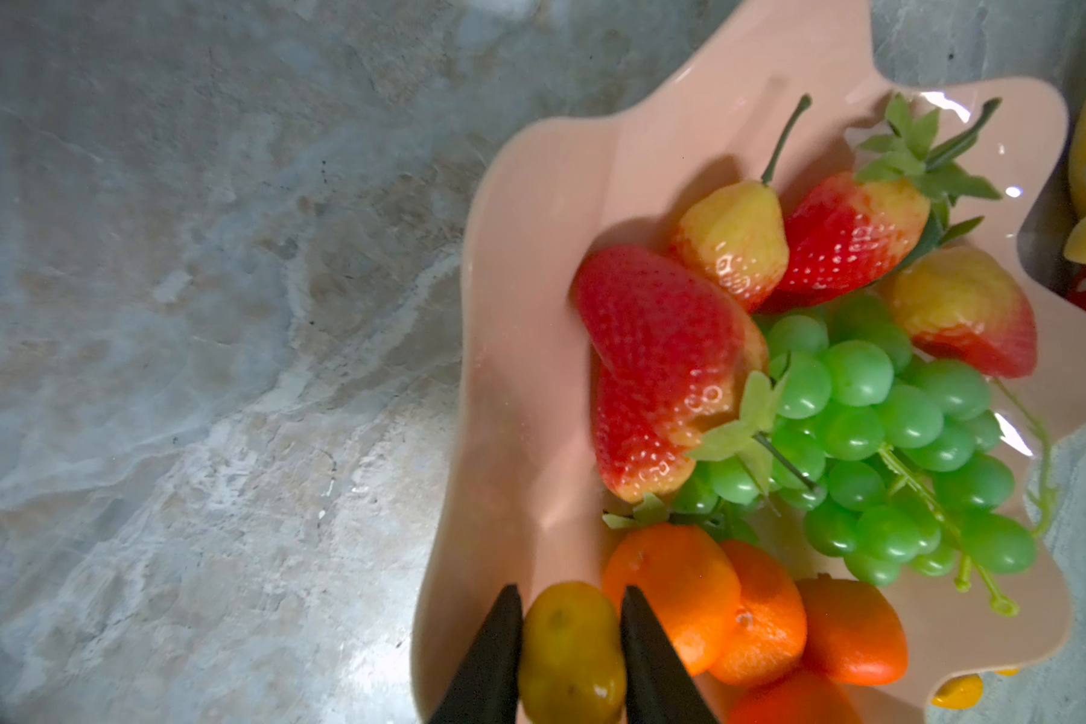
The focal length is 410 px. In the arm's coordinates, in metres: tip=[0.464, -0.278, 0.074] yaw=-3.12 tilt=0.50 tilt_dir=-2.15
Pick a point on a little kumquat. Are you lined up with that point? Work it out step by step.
Little kumquat: at (572, 652)
Going straight down, the gripper lands at: (567, 607)
Gap right in the image ≈ -0.004 m
Gap up in the image ≈ 0.002 m
Image right, in the arm's axes = (cos(yaw), sin(yaw)) = (cos(-3.12), sin(-3.12)) = (-1.000, -0.022)
Image up, in the arm's axes = (-sin(yaw), cos(yaw)) = (0.022, -1.000)
Move = gap right × image right + gap up × image up = -0.004 × (-1.000, -0.022) + 0.002 × (0.022, -1.000) = (0.004, -0.002) m
Goal = tip + move = (0.464, -0.278) + (0.004, -0.002) = (0.468, -0.280) m
Distance to move = √(0.004² + (-0.002)²) = 0.004 m
Lined up (within 0.02 m)? 0.004 < 0.02, so yes
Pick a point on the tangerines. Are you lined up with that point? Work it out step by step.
Tangerines: at (673, 589)
Going straight down, the gripper lands at: (567, 607)
Gap right in the image ≈ 0.035 m
Gap up in the image ≈ -0.008 m (measured in the arm's xy plane; from this camera angle, the point appears above the landing spot)
Image right, in the arm's axes = (cos(yaw), sin(yaw)) = (cos(-3.12), sin(-3.12)) = (-1.000, -0.022)
Image up, in the arm's axes = (-sin(yaw), cos(yaw)) = (0.022, -1.000)
Move = gap right × image right + gap up × image up = 0.035 × (-1.000, -0.022) + (-0.008) × (0.022, -1.000) = (-0.035, 0.007) m
Goal = tip + move = (0.464, -0.278) + (-0.035, 0.007) = (0.429, -0.271) m
Distance to move = √((-0.035)² + 0.007²) = 0.036 m
Lined up (within 0.02 m)? 0.036 ≥ 0.02, so no
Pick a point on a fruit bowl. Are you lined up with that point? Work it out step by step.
Fruit bowl: at (520, 314)
Going straight down, the gripper lands at: (567, 607)
Gap right in the image ≈ -0.008 m
Gap up in the image ≈ 0.063 m
Image right, in the arm's axes = (cos(yaw), sin(yaw)) = (cos(-3.12), sin(-3.12)) = (-1.000, -0.022)
Image up, in the arm's axes = (-sin(yaw), cos(yaw)) = (0.022, -1.000)
Move = gap right × image right + gap up × image up = -0.008 × (-1.000, -0.022) + 0.063 × (0.022, -1.000) = (0.009, -0.063) m
Goal = tip + move = (0.464, -0.278) + (0.009, -0.063) = (0.473, -0.341) m
Distance to move = √(0.009² + (-0.063)²) = 0.064 m
Lined up (within 0.02 m)? 0.064 ≥ 0.02, so no
